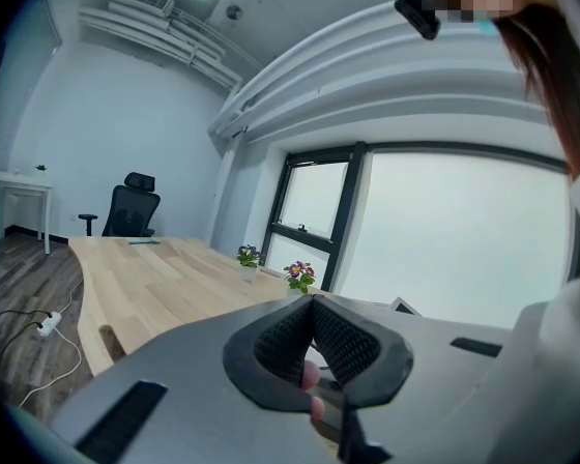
If I'm looking through this camera, how far away is the point at <196, 136>? Give it in metres. Roughly is fine. 1.9
How much distance separates the camera from the point at <328, 102>? Give it in metres. Roughly is fine. 1.0
Work out how far the point at <370, 253> is from the camera's viewpoint. Give it in metres. Roughly is fine. 1.1
depth check: the point at <232, 259> vs the point at <265, 214>, which is farther point at <265, 214>
